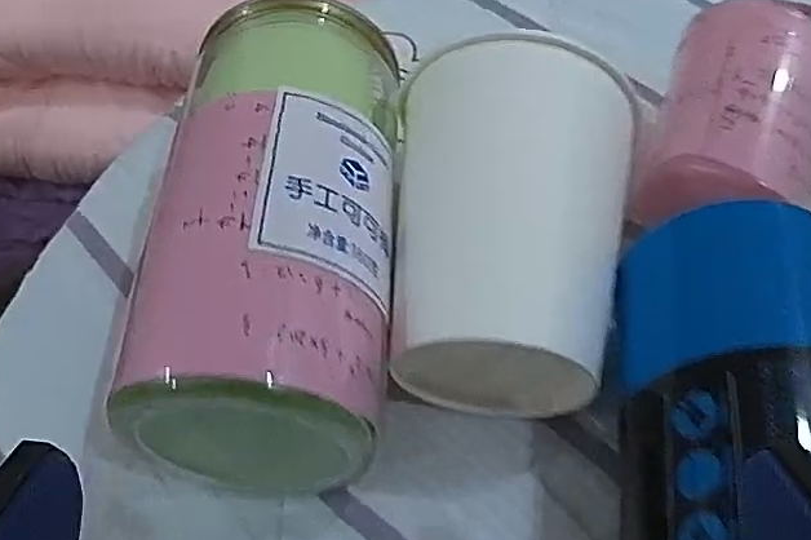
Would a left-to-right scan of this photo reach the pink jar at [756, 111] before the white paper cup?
no
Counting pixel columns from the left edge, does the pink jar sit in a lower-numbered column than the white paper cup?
no
